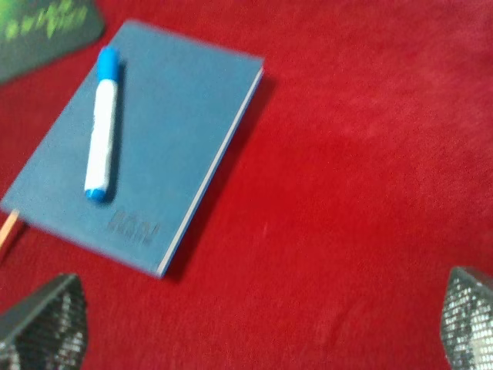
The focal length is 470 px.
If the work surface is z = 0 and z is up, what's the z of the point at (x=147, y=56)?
It's 18 mm up.
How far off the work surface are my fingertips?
The tips are 245 mm up.
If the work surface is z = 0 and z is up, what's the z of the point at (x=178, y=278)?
It's 0 mm up.
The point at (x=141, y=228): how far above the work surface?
Its height is 18 mm.
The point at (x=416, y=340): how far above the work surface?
It's 0 mm up.
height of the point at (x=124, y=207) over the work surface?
It's 18 mm up.
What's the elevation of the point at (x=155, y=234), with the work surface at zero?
It's 18 mm up.
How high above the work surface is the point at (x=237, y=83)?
Its height is 18 mm.
